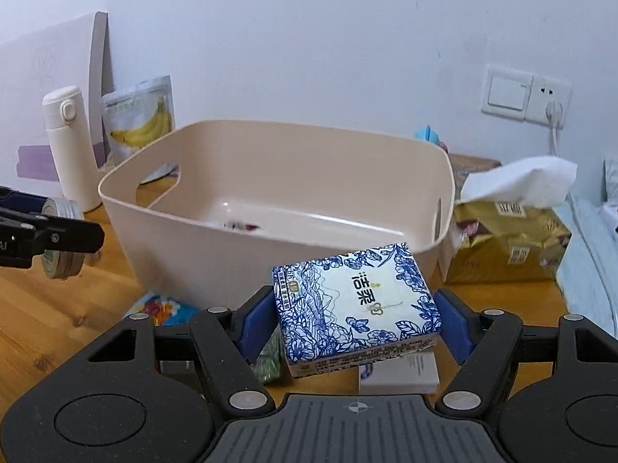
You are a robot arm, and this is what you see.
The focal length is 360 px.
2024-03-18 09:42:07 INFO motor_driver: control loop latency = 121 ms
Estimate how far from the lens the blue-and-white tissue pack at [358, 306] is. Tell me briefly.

The depth is 5 in.

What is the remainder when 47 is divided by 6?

The remainder is 5.

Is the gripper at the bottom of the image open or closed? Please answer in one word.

Closed

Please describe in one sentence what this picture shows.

A black gripper with blue pads holds a blue-and-white patterned pack in front of a large beige bin on a wooden table, with various household items nearby.

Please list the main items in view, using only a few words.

Patterned pack, beige bin, white bottle, tissues, wall socket

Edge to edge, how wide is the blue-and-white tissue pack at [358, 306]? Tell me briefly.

It's about 2 in across.

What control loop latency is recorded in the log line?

The recorded control loop latency is 121 ms.

